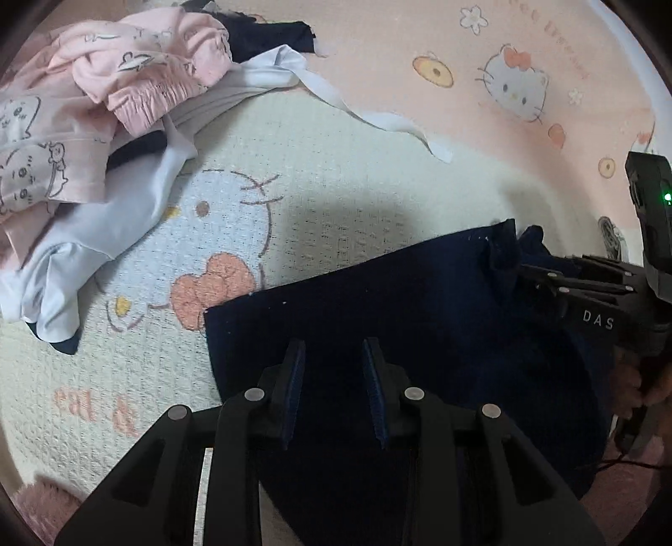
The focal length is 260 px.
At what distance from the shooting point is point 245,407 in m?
0.07

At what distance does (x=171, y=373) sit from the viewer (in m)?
0.10

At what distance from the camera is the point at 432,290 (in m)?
0.15

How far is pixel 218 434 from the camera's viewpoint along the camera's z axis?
0.06m

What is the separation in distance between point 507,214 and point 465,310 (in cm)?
11.1

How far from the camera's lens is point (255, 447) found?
0.06m

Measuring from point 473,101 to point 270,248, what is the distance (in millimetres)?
332

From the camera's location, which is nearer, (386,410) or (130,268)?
(386,410)

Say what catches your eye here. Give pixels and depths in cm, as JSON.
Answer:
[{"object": "navy garment", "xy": [399, 303], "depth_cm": 14.1}, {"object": "Hello Kitty blanket", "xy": [336, 189], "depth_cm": 15.6}]

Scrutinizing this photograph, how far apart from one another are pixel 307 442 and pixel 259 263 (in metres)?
0.10

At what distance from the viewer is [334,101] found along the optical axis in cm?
19.4

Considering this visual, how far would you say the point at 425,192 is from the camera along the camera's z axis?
172mm

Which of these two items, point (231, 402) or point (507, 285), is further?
point (507, 285)

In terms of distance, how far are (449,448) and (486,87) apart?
417 mm

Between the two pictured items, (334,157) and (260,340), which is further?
(334,157)

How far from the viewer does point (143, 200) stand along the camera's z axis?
0.410 ft

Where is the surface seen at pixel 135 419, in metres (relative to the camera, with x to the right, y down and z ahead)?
(-0.099, 0.071, 0.088)

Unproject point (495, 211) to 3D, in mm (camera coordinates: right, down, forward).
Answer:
(140, -57, 183)
